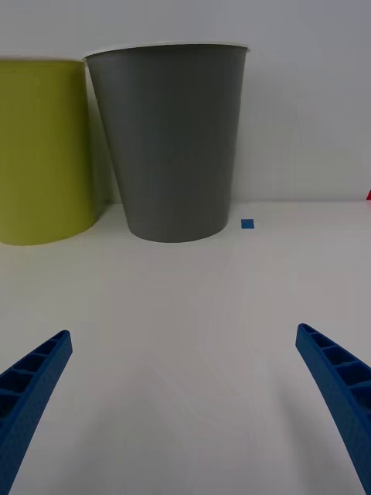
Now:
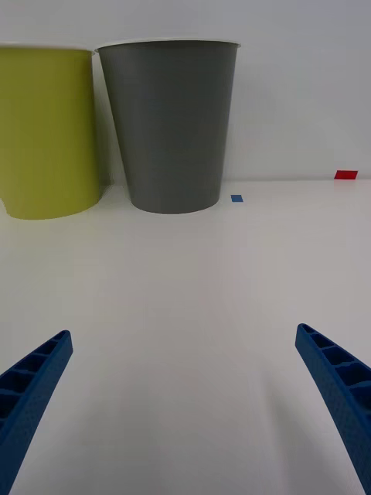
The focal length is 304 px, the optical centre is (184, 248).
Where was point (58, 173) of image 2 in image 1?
[45, 195]
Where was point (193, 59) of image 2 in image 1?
[191, 66]
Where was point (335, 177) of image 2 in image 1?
[367, 198]
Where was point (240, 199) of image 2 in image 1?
[251, 225]
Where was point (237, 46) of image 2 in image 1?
[246, 50]
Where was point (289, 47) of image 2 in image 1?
[312, 50]
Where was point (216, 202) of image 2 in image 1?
[224, 227]
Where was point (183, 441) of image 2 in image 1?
out of view
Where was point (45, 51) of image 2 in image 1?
[25, 61]
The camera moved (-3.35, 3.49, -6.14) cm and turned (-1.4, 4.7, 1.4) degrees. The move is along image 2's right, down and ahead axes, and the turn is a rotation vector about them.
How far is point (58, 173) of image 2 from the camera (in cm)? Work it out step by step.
In image 1: (45, 195)
Lens distortion: small
With the camera's turn undone = (45, 195) rotated by (1.4, -4.7, -1.4) degrees = (11, 189)
Parallax in x = 11 - 58 = -47 px
Pixels from centre = 11 - 184 = -173 px
Depth = (focal length * move right - pixels from centre * move ahead) / parallax = (304 * (-3.35) - (-173) * (-6.14)) / (-47) = (-1018.4 - 1062.22) / (-47) = -2080.62 / (-47) = 44.3 cm
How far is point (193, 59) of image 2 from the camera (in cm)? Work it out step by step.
In image 1: (191, 66)
Lens distortion: small
With the camera's turn undone = (191, 66) rotated by (1.4, -4.7, -1.4) degrees = (161, 56)
Parallax in x = 161 - 193 = -32 px
Pixels from centre = 161 - 184 = -23 px
Depth = (focal length * move right - pixels from centre * move ahead) / parallax = (304 * (-3.35) - (-23) * (-6.14)) / (-32) = (-1018.4 - 141.22) / (-32) = -1159.62 / (-32) = 36.2 cm
